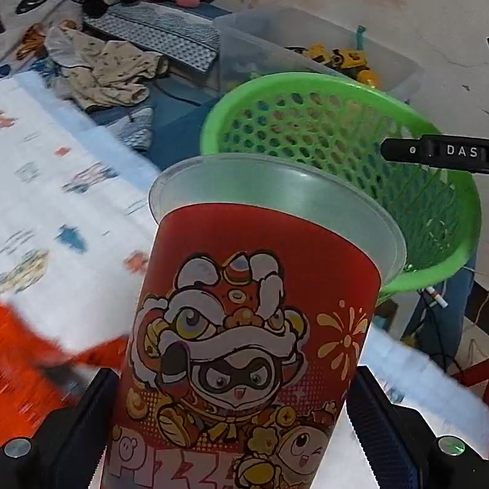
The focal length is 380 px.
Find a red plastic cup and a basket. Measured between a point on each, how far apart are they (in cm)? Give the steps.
Red plastic cup: at (270, 260), depth ≈ 8.4 cm
Basket: at (325, 122), depth ≈ 41.3 cm
Difference in the image plane ≈ 20.6 cm
Depth difference = 41.3 - 8.4 = 32.9 cm
Distance = √(difference in the image plane² + depth difference²) = √(20.6² + 32.9²) = 38.8 cm
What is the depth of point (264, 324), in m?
0.082
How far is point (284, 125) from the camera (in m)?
0.411
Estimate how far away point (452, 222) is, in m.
0.319
